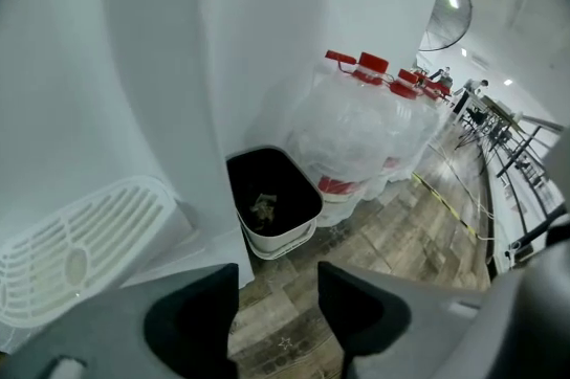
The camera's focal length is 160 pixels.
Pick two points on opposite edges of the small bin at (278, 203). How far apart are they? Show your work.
Physical span ≈ 30.2 cm
Edge pixels: (259, 148), (294, 246)
Apparent span = √((294 − 259)² + (246 − 148)²) = 104 px
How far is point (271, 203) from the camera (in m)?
0.412
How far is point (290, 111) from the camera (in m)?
0.415
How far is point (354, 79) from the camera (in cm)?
27.5
